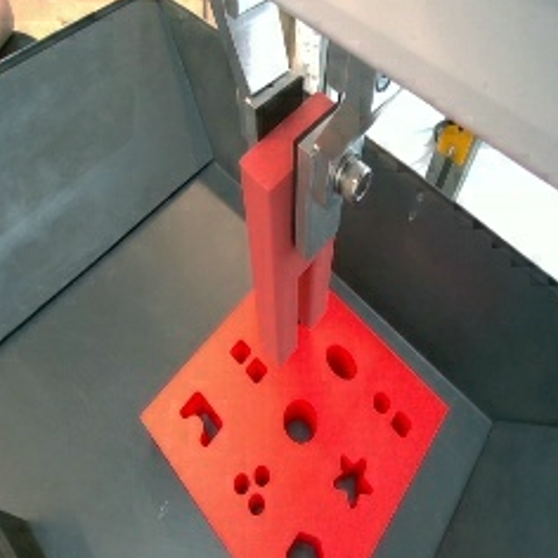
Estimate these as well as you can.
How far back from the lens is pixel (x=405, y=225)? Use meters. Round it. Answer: 0.43 meters
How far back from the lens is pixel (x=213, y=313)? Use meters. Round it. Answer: 0.49 meters
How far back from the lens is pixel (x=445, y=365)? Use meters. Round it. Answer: 0.45 meters
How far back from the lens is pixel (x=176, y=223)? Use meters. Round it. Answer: 0.55 meters
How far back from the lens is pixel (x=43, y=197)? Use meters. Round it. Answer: 0.48 meters
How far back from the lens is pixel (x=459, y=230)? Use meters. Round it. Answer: 0.38 meters
